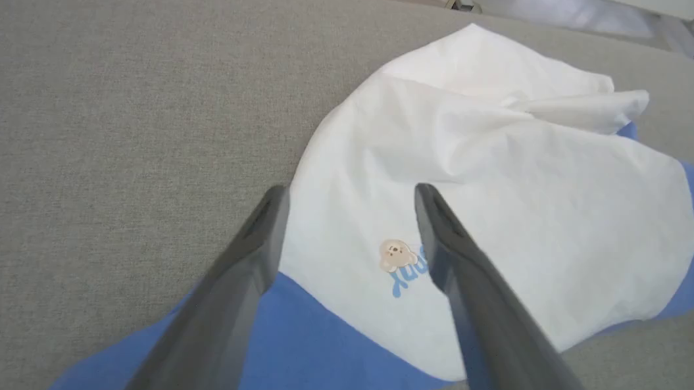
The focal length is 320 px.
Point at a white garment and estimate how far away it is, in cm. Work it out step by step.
Pixel: (476, 118)
Edges: (309, 142), (676, 288)
Apparent span = sqrt((676 - 309)^2 + (288 - 142)^2) = 395 px
Actual span ≈ 27.8 cm
Depth = focal length * actual span / apparent span = 320 * 27.8 / 395 = 22.5 cm
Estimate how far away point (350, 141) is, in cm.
22.4
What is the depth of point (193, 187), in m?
0.207
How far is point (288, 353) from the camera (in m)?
0.169
